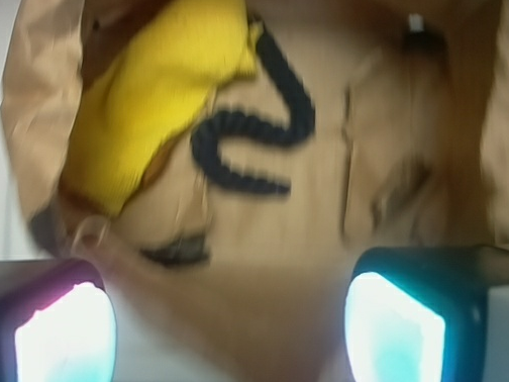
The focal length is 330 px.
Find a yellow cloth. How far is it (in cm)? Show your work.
Location: (162, 78)
Endpoints: (65, 187), (244, 3)
Size in pixels = sqrt((244 - 65)^2 + (187 - 3)^2) = 257 px
Physical size: about 17.6 cm
Distance from the camera = focal length * physical size / size in pixels = 330 * 17.6 / 257 = 22.6 cm
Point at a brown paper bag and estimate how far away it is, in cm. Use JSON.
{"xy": [475, 116], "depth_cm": 15.8}
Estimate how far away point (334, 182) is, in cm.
24.1
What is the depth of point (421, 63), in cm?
22.0
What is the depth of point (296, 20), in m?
0.24
